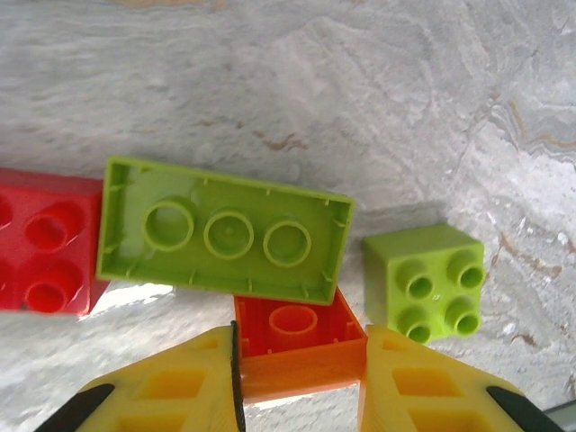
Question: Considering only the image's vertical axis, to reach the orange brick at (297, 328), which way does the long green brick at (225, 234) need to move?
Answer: down

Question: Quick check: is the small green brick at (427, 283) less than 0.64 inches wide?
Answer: no

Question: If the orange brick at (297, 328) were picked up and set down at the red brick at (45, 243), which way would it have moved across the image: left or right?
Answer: left

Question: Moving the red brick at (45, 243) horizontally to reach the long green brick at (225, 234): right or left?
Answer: right

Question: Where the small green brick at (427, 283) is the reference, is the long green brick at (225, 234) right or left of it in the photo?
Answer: left

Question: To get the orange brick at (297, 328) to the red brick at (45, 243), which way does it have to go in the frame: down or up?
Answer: up

